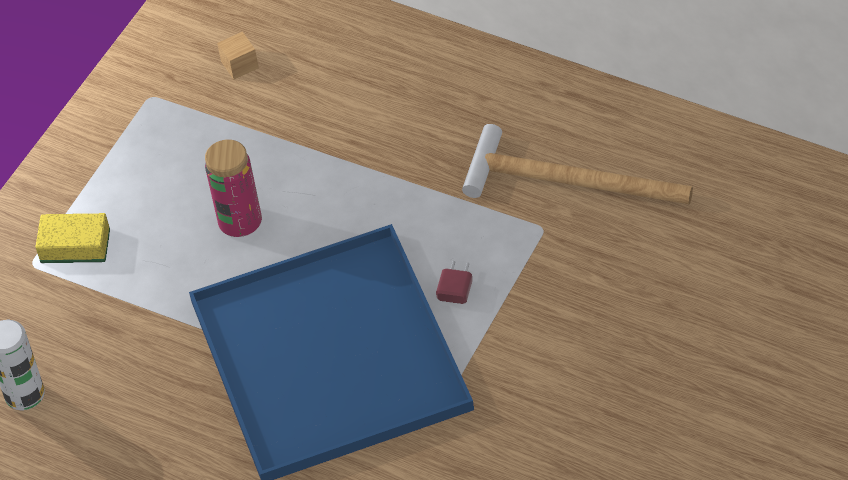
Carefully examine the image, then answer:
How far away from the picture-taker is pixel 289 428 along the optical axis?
3.534 metres

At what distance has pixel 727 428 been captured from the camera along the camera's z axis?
11.425 ft

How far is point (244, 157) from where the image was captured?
3.635 m

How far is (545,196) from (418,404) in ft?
1.225

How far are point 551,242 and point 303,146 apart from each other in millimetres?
386

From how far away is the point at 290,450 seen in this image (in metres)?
3.513

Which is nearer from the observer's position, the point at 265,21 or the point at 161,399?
the point at 161,399

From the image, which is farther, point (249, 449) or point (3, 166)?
point (3, 166)

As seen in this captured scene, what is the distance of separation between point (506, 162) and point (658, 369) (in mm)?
385

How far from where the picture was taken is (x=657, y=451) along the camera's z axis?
347.0 cm

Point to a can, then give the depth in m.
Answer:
(18,368), 3.518 m

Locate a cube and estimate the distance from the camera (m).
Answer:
(238, 55), 3.886 m

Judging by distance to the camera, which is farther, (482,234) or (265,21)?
(265,21)

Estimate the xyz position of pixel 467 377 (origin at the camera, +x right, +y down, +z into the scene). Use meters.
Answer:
(0.056, 0.176, 3.564)

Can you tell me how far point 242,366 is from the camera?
11.812 feet

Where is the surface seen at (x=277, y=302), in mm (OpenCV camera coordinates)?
(-193, 82, 3660)

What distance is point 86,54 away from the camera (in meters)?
5.171

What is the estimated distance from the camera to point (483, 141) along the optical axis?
377.0cm

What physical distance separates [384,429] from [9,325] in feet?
1.614
